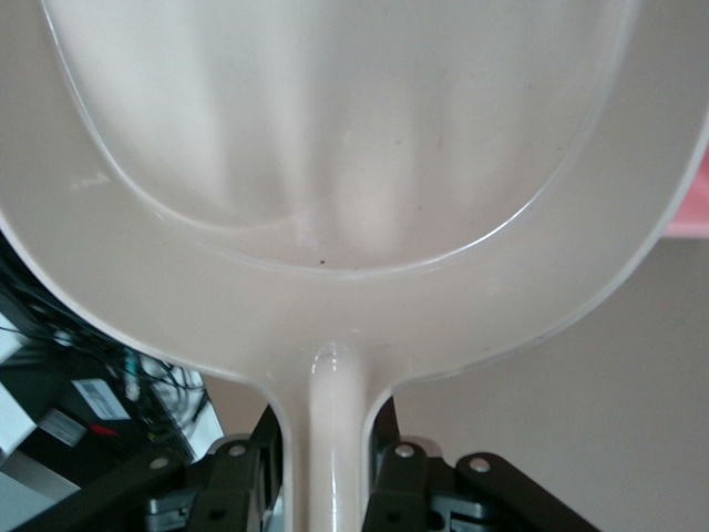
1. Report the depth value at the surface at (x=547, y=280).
That's 16.0 centimeters.
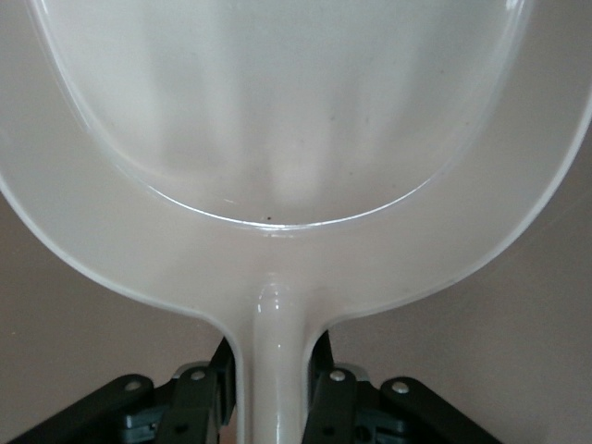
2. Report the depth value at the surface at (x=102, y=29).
That's 16.3 centimeters.
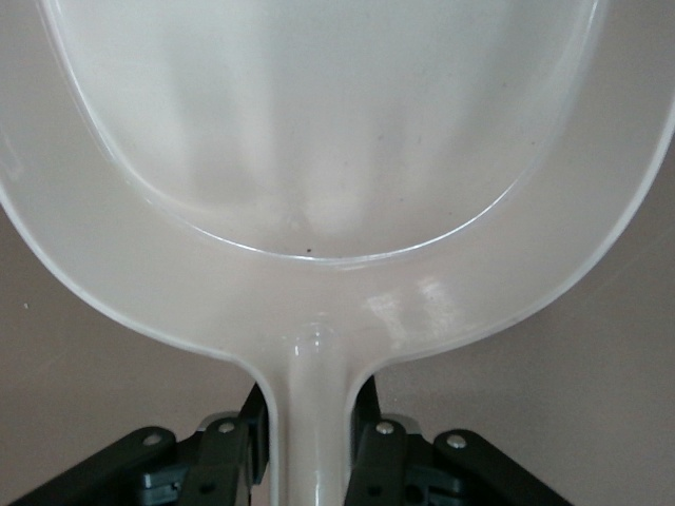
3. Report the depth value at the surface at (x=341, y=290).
That's 17.2 centimeters.
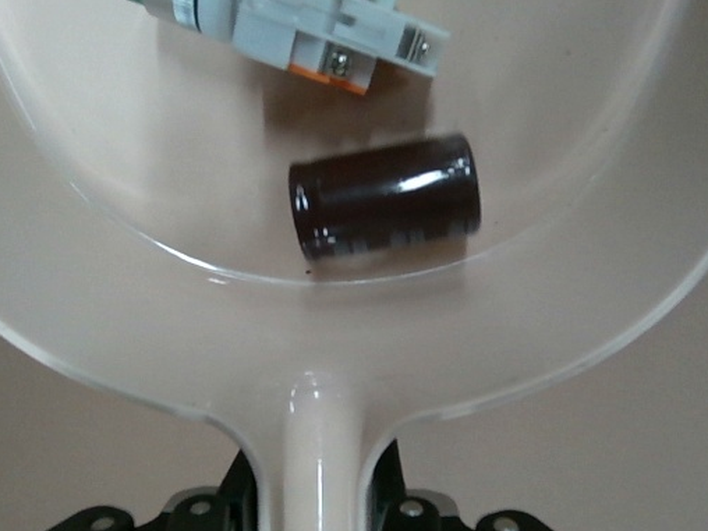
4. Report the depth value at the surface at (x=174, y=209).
That's 18.5 centimeters.
